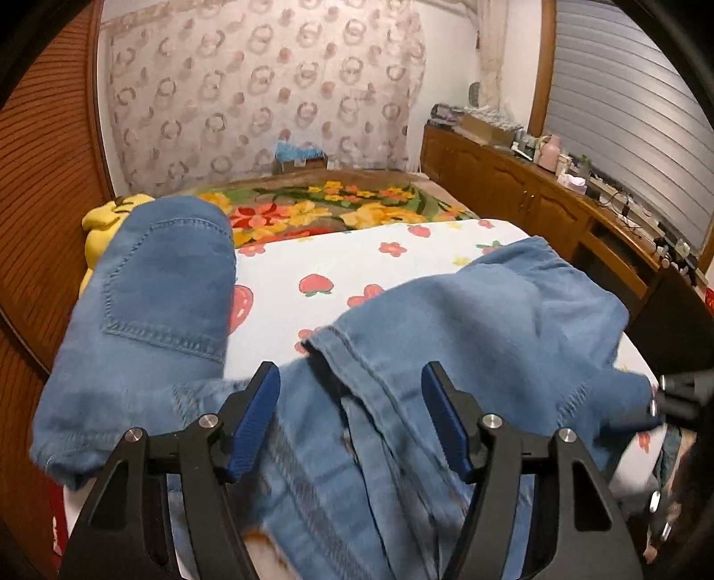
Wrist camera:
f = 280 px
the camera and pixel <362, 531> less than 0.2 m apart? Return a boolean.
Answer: true
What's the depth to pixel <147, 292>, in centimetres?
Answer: Roughly 17.6 cm from the viewpoint.
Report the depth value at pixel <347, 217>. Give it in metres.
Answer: 0.940 m, roughly.
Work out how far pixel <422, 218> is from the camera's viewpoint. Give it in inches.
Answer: 38.8 in, roughly.
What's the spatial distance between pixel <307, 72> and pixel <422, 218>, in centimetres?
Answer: Best guess: 132.5 cm.
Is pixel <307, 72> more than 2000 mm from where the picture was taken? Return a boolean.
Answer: false
